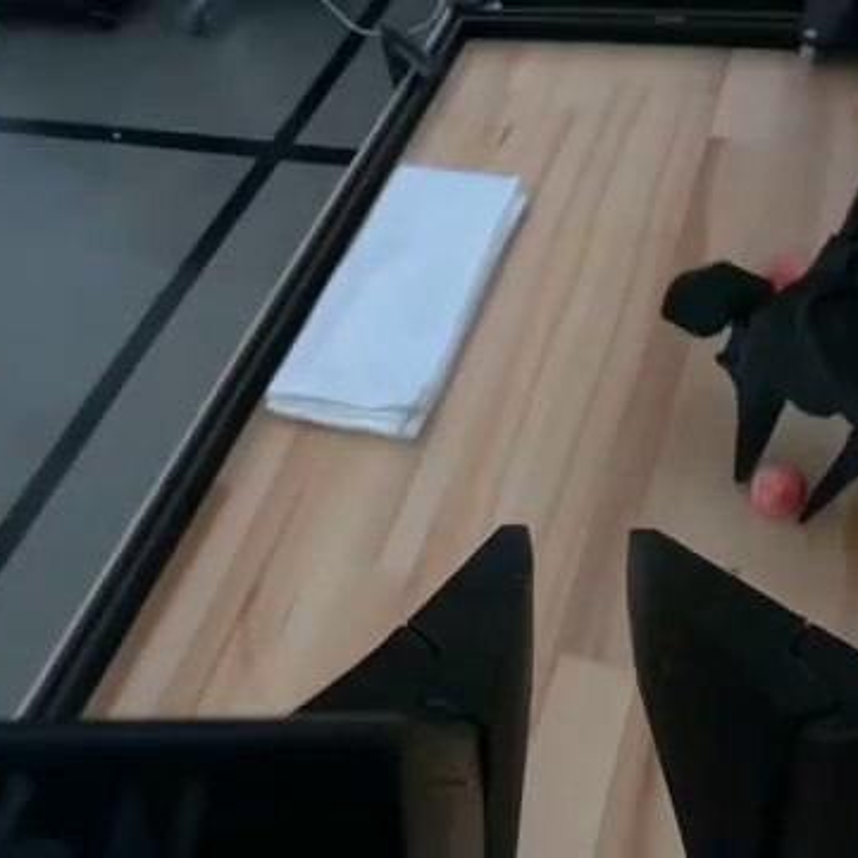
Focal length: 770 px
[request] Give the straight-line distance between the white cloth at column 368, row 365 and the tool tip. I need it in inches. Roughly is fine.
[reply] 17 in
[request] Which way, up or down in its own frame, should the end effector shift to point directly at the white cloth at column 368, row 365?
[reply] down
